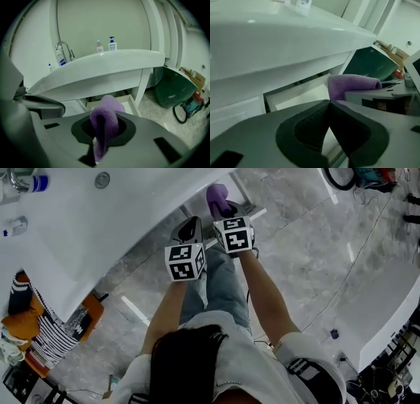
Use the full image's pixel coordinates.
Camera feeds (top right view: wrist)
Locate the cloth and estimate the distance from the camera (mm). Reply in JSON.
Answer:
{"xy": [353, 84], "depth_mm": 164}

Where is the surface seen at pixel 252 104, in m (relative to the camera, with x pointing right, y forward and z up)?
(-0.117, 0.170, -0.044)

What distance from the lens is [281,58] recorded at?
0.08 meters

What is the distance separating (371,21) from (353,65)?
4.951 feet

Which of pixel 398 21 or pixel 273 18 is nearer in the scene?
pixel 273 18

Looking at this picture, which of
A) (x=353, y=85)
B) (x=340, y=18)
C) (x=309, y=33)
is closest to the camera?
(x=309, y=33)

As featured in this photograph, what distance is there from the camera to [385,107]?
0.314 feet

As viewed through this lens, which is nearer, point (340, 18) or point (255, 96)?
point (255, 96)

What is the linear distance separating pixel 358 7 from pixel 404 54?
2.11 metres

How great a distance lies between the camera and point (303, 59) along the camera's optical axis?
105 mm

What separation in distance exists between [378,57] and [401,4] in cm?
389.7

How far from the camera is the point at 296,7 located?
0.32 meters

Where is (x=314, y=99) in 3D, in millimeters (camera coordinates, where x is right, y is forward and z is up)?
(-3, 362, -58)

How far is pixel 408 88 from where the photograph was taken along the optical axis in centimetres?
7.6

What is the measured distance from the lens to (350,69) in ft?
3.39

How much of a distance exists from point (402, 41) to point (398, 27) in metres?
0.59

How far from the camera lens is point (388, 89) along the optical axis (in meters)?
0.11

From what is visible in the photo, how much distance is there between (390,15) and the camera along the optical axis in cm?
173.2
